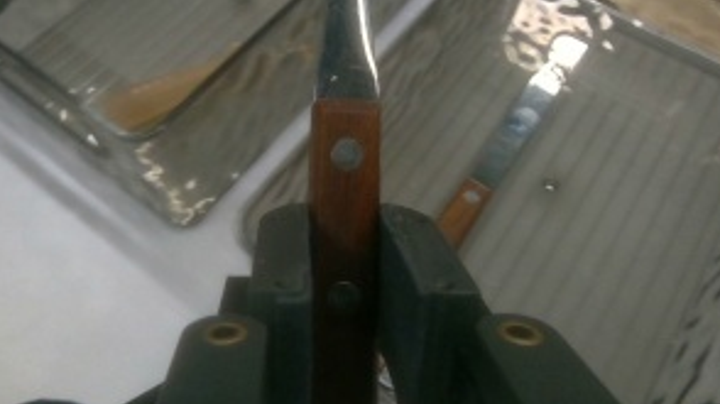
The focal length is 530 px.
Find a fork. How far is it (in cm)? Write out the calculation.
Pixel: (341, 179)
Edge pixels: (308, 210), (377, 211)
Span in pixels = sqrt((377 - 308)**2 + (211 - 210)**2) = 69 px
Real span ~ 1.1 cm
Distance = focal length * real span / span in pixels = 530 * 1.1 / 69 = 8.4 cm
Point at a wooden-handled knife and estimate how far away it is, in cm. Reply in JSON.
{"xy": [503, 160], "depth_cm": 25.8}
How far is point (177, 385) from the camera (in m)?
0.06
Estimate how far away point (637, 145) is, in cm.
26.2
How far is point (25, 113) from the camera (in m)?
0.27
